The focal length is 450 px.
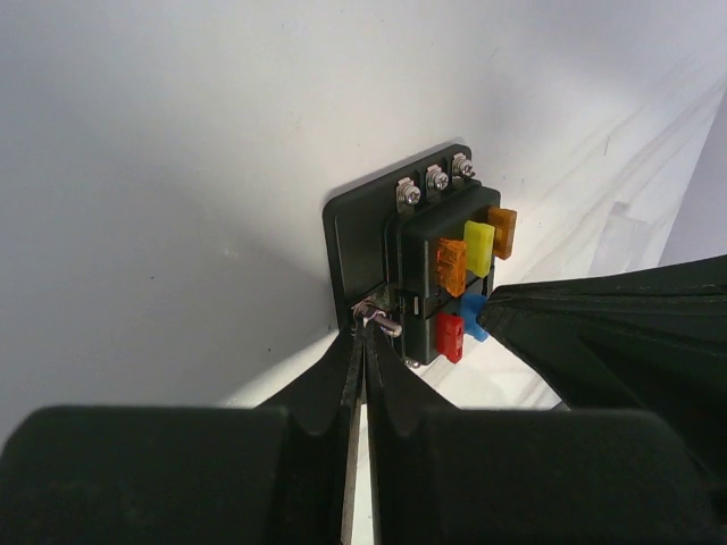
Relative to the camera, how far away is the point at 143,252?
3.83 inches

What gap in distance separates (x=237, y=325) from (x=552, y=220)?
0.670ft

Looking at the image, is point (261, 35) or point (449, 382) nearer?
point (261, 35)

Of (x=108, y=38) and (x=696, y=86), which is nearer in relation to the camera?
(x=108, y=38)

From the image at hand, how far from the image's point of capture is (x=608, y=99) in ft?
0.844

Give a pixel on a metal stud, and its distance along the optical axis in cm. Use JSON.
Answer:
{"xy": [384, 323], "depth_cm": 14.6}

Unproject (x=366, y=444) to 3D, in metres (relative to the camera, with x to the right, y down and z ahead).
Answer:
(0.000, 0.016, 0.043)

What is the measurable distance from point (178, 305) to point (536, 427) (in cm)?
9.4

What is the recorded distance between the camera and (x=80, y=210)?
0.086 m

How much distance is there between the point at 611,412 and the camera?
3.4cm

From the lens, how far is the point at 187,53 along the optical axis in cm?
9.0

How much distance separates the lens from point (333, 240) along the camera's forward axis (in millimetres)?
132

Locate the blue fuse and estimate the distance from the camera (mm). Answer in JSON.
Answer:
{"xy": [471, 318], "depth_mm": 163}

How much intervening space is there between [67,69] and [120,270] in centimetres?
3.9

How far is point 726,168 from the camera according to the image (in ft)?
1.704

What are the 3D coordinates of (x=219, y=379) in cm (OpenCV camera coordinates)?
(-4.0, 3.0, 12.5)

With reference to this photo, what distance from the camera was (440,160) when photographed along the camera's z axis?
0.153 m

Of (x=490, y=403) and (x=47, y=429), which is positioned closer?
(x=47, y=429)

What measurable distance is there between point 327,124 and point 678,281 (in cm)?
10.6
